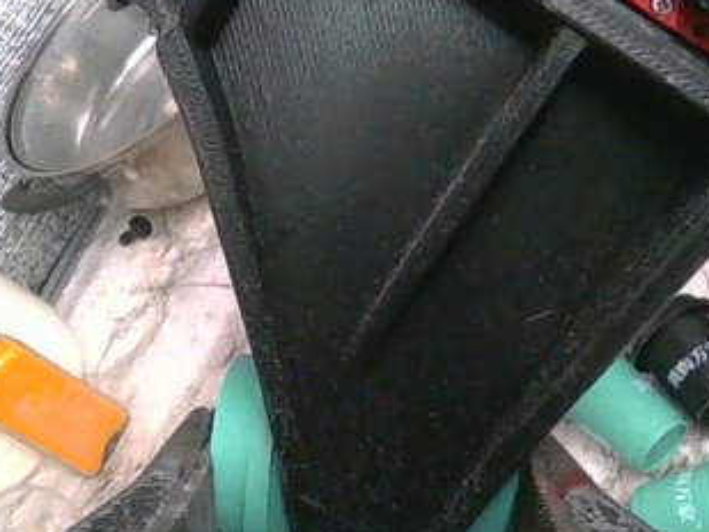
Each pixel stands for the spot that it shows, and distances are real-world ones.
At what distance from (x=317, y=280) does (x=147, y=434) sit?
15.80 inches

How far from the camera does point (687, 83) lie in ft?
0.310

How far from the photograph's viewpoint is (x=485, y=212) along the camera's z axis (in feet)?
0.337

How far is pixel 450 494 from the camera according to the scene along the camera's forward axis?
11.1cm

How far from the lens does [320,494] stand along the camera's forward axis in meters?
0.114

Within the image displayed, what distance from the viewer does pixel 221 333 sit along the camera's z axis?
19.68 inches

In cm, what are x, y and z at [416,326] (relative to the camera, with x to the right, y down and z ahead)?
(0.7, 0.7, 10.7)

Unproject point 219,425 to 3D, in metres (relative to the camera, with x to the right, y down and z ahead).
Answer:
(-0.018, 0.022, 0.122)

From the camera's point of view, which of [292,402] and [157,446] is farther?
[157,446]

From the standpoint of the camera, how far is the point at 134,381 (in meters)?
0.518

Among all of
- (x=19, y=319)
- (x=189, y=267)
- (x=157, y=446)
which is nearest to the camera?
(x=157, y=446)

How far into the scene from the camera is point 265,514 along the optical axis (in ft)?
0.395

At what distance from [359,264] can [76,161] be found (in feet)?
1.826

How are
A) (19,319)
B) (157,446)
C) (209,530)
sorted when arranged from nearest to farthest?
1. (209,530)
2. (157,446)
3. (19,319)

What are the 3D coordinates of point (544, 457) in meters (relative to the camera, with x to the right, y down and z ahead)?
(0.025, 0.025, 0.117)

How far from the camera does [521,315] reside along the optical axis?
0.105 meters

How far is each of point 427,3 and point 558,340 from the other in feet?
0.134

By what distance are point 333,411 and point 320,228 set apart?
0.023 meters

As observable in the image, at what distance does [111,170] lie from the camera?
1.706ft

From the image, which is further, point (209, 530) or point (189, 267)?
point (189, 267)

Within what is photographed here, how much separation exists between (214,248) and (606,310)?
1.515ft

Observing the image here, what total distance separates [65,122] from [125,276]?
134 mm

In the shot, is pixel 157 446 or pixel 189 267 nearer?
pixel 157 446
